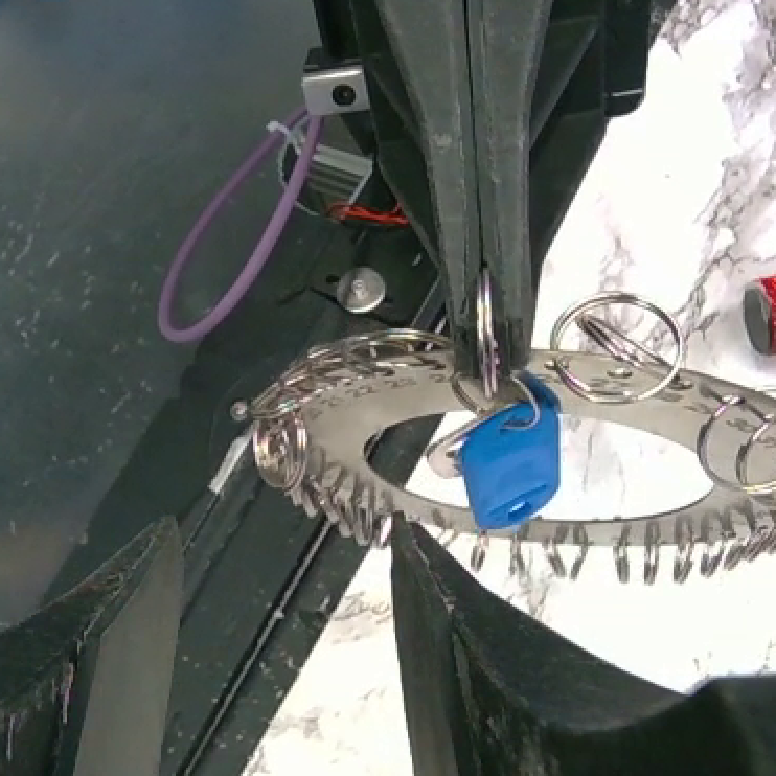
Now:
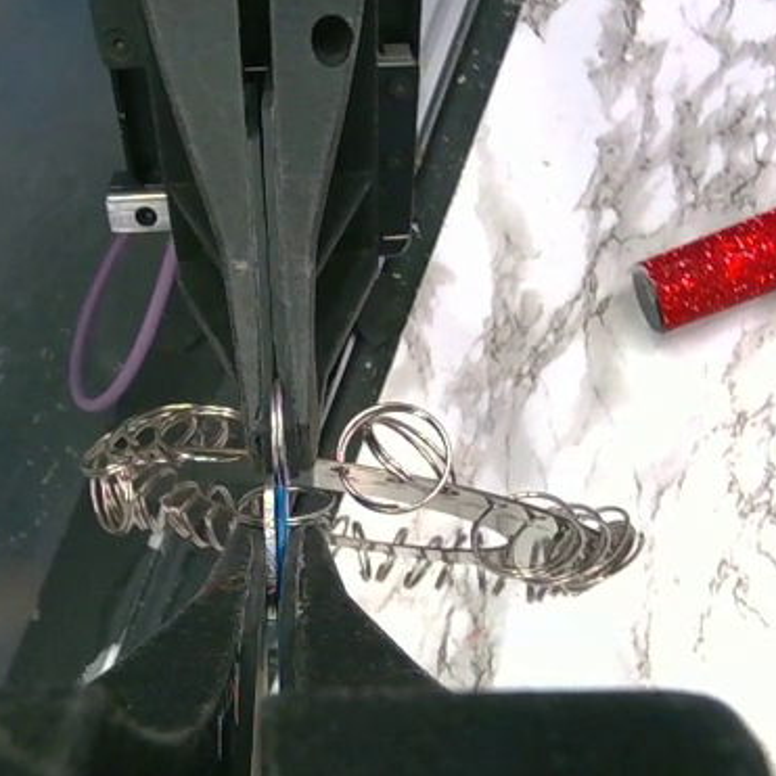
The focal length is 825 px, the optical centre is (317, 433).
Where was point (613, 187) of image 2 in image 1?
[733, 208]
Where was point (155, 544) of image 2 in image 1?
[216, 488]
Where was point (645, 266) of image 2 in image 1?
[762, 283]
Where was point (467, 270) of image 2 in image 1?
[570, 269]
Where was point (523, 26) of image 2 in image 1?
[663, 42]
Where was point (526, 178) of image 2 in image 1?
[645, 188]
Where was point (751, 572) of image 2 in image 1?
out of view
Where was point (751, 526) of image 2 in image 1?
out of view
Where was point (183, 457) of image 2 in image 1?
moved
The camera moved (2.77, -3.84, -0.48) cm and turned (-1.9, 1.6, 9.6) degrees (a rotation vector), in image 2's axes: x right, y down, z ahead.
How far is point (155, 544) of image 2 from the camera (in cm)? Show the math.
Match in image 1: (216, 488)
Lens distortion: small
With the camera's turn undone = (216, 488) rotated by (1.9, -1.6, -9.6) degrees = (201, 479)
Shift in y = 479 - 544 = -65 px
Pixels from centre = 479 - 433 = 46 px
Depth = (focal length · move down - pixels from centre · move ahead) / shift = (825 · (-3.84) - 46 · (-0.48)) / (-65) = (-3168 - (-22.08)) / (-65) = -3145.92 / (-65) = 48.4 cm
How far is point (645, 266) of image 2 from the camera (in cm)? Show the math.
Match in image 1: (762, 283)
Lens distortion: small
With the camera's turn undone = (762, 283) rotated by (1.9, -1.6, -9.6) degrees = (703, 187)
Shift in y = 187 - 266 = -79 px
Pixels from centre = 187 - 433 = -246 px
Depth = (focal length · move down - pixels from centre · move ahead) / shift = (825 · (-3.84) - (-246) · (-0.48)) / (-79) = (-3168 - 118.08) / (-79) = -3286.08 / (-79) = 41.6 cm
